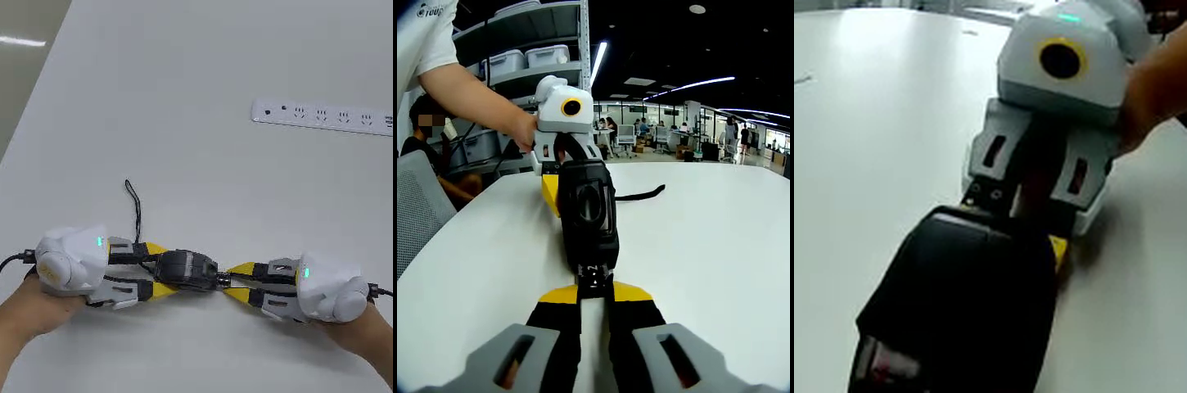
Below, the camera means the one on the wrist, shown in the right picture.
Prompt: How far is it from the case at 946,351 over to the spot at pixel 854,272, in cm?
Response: 13.3

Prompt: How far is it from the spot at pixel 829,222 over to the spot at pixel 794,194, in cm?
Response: 4.1

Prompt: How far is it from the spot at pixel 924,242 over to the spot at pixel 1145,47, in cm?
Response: 20.8

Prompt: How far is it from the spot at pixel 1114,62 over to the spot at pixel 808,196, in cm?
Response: 20.5

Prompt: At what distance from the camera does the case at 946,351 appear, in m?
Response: 0.085

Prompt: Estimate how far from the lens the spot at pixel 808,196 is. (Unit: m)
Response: 0.255

